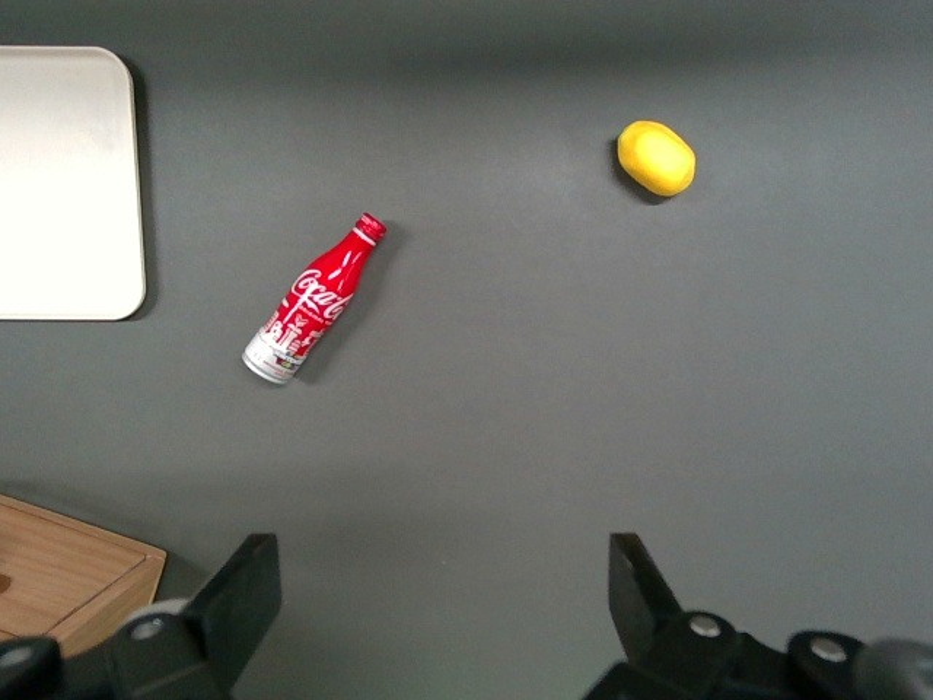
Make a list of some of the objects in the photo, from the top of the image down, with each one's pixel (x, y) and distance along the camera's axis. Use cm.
1. yellow lemon: [652, 153]; 51.7 cm
2. white tray: [72, 242]; 57.1 cm
3. red Coca-Cola bottle: [325, 288]; 53.2 cm
4. wooden box: [75, 582]; 52.6 cm

